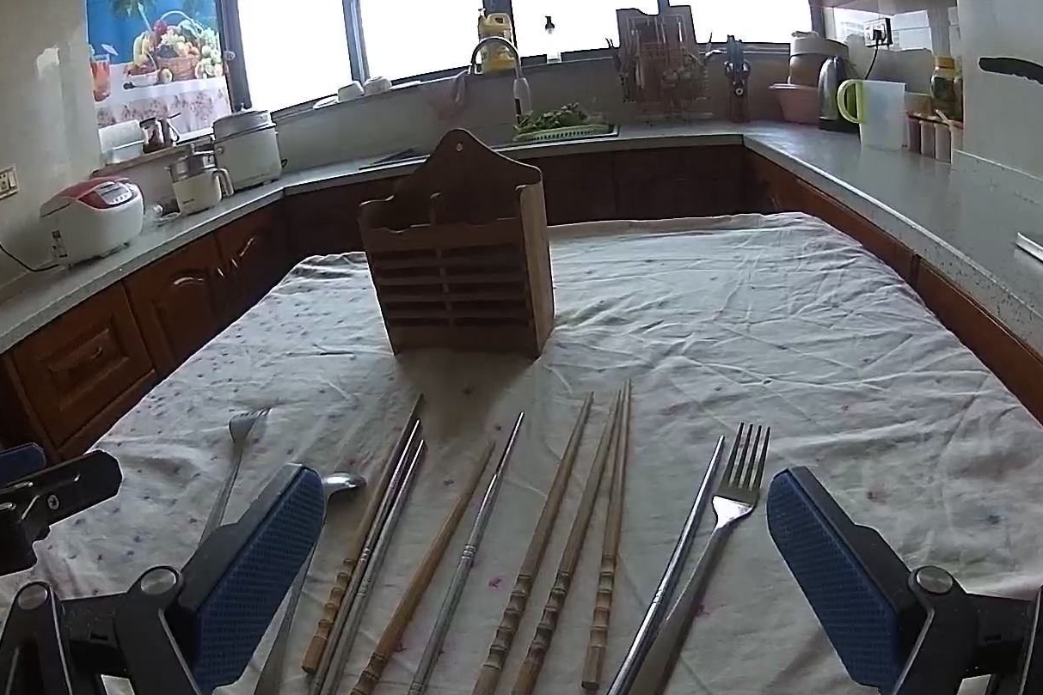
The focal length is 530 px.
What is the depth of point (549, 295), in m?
0.471
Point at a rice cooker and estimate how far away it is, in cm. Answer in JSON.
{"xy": [95, 216], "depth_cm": 97.7}
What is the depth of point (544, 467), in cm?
30.7
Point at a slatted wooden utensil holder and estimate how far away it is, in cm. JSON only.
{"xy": [454, 246], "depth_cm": 41.5}
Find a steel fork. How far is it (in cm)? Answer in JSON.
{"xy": [736, 498], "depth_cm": 25.8}
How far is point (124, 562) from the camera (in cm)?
23.1
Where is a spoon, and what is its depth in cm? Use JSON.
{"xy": [340, 483], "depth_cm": 30.2}
